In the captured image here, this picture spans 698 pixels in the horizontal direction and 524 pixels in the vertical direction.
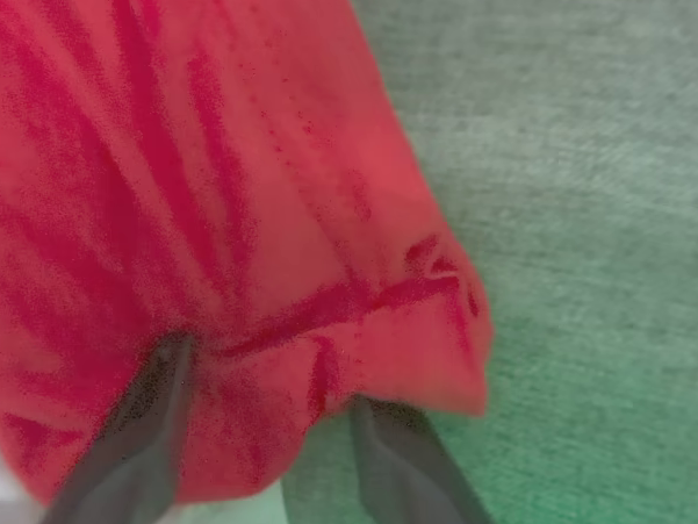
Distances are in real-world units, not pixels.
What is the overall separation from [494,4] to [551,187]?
0.085 feet

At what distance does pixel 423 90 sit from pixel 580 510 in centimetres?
6.5

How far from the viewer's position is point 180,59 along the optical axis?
88 millimetres

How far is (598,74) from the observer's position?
0.080 meters

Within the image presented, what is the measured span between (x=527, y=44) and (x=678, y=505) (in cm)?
6.8

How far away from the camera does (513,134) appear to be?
8.1cm

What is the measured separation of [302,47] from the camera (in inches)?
3.42

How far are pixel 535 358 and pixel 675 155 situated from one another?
3.3 centimetres

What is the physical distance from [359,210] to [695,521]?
65 millimetres

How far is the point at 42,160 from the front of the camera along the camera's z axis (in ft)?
0.296

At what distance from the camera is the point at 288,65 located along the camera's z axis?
0.087 meters

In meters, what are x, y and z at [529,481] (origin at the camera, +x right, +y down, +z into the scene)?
(0.026, 0.032, 0.088)

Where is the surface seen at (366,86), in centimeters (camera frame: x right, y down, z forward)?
(0.2, -2.7, 8.7)

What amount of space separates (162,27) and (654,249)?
80 millimetres

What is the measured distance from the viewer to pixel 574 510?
89mm

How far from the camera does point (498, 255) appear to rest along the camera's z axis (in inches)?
3.28

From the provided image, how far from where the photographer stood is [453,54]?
3.13 inches

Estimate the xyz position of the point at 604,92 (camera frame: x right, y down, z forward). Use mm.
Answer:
(34, -23, 80)
